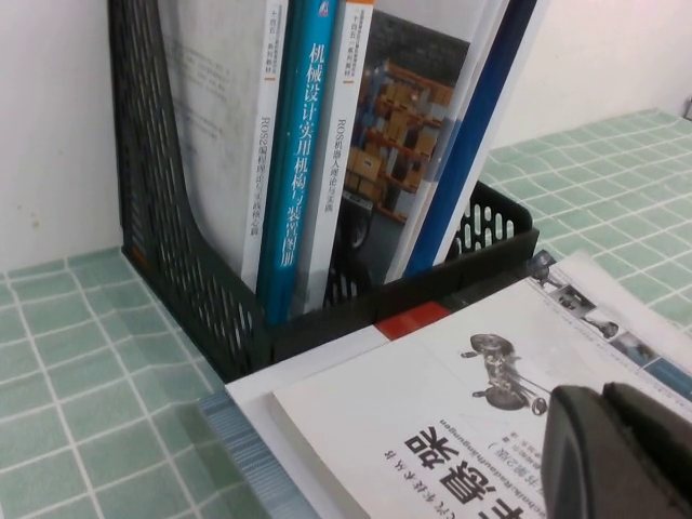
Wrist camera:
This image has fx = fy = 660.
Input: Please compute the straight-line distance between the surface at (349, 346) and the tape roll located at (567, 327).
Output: I can't answer that: there isn't a tape roll in the photo.
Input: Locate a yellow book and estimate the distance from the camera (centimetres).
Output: I can't answer that: there isn't a yellow book in the photo.
Input: Give me the range from the camera to the white book located at (433, 421).
Output: Roughly 36.7 centimeters
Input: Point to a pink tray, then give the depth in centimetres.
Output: I can't spot any pink tray.
